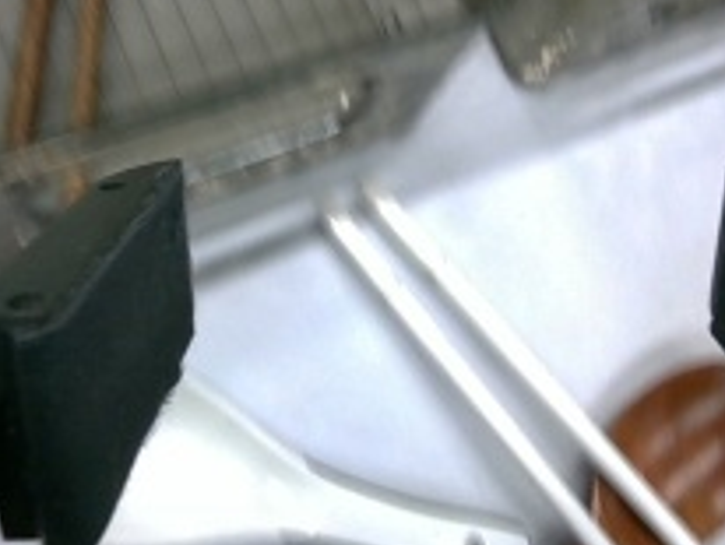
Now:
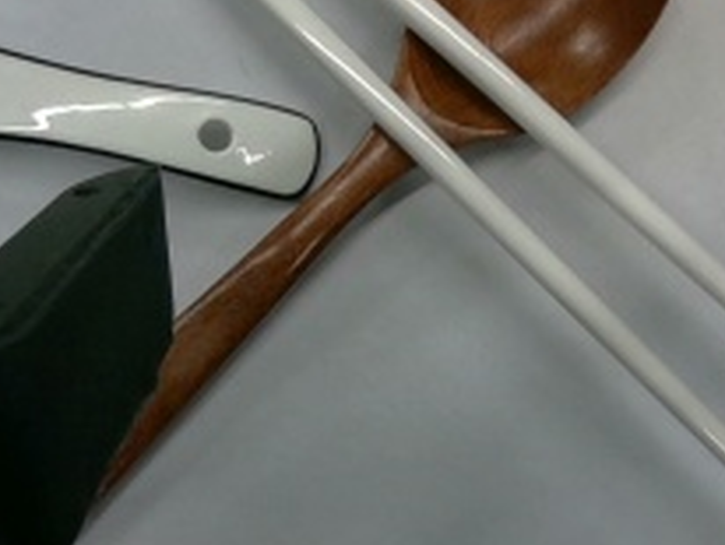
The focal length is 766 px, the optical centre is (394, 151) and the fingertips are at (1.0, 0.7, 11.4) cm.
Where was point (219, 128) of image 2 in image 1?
[477, 542]
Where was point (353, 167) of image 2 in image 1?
out of view
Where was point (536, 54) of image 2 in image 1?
[685, 502]
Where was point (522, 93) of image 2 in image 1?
[668, 520]
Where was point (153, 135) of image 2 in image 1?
out of view
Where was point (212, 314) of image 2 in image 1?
out of view
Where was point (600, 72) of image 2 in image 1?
[724, 515]
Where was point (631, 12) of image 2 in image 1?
out of view
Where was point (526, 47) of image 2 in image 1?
[679, 497]
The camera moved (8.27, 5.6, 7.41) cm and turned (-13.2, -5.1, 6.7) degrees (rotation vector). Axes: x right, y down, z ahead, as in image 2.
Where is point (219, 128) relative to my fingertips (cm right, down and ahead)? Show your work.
Same point in image 1: (477, 542)
Lens distortion: small
Corrected for the turn = (477, 542) rotated by (13.2, 5.1, -6.7) degrees = (570, 329)
Parallax in x = 570 - 219 = 351 px
Pixels from centre = 570 - 394 = 176 px
Depth = (focal length * move right - pixels from centre * move ahead) / parallax = (766 * 8.27 - 176 * 7.41) / 351 = (6334.82 - 1304.16) / 351 = 5030.66 / 351 = 14.3 cm
Right of the camera = (x - centre x) * depth / focal length = (219 - 394) * 14.3 / 766 = -3.3 cm
Down from the camera = (y - centre y) * depth / focal length = (128 - 151) * 14.3 / 766 = -0.4 cm
From the fingertips = (right, down, depth) - fingertips = (-3.3, -0.4, 14.3) - (1.0, 0.7, 11.4) = (-4.3, -1.1, 2.9) cm
Is that point where the fingertips would close? no
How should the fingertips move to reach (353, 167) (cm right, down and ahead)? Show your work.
Same point in image 1: out of view, so can't triangulate
Depth by eye ≈ 14.3 cm
Right of the camera = (x - centre x) * depth / focal length = (353 - 394) * 14.3 / 766 = -0.8 cm
Down from the camera = (y - centre y) * depth / focal length = (167 - 151) * 14.3 / 766 = 0.3 cm
From the fingertips = (right, down, depth) - fingertips = (-0.8, 0.3, 14.3) - (1.0, 0.7, 11.4) = (-1.8, -0.4, 2.9) cm
Is that point where the fingertips would close? no
